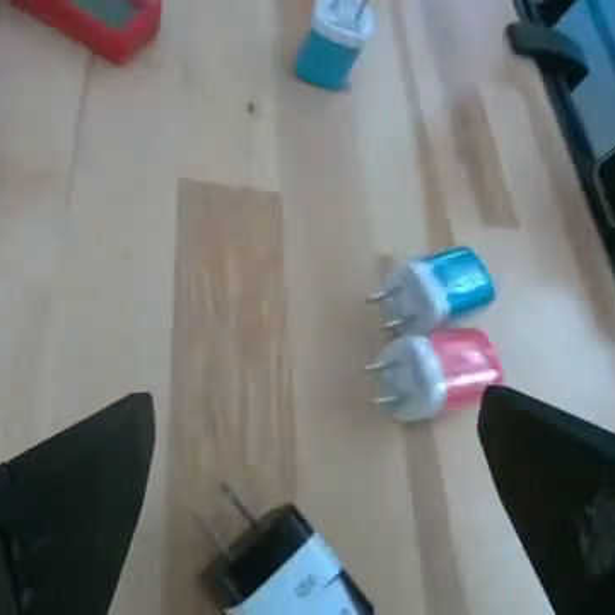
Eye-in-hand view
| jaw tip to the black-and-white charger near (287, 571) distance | 7cm |
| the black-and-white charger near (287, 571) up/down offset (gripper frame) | down by 6cm |
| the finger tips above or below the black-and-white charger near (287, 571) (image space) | above |
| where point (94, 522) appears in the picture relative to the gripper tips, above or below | below |
